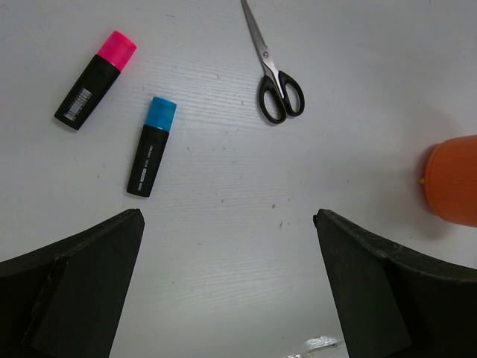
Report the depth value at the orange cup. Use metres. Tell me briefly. The distance from the camera to the orange cup is 0.433 metres.
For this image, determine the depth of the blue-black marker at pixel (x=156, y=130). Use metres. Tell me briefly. Looking through the camera, the blue-black marker at pixel (x=156, y=130) is about 0.301 metres away.
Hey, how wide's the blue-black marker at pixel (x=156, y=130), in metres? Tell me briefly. The blue-black marker at pixel (x=156, y=130) is approximately 0.026 metres in width.
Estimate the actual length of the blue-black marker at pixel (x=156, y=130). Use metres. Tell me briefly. Taking its longest dimension, the blue-black marker at pixel (x=156, y=130) measures about 0.102 metres.
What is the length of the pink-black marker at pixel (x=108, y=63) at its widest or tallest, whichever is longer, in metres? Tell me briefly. From one end to the other, the pink-black marker at pixel (x=108, y=63) is roughly 0.104 metres.
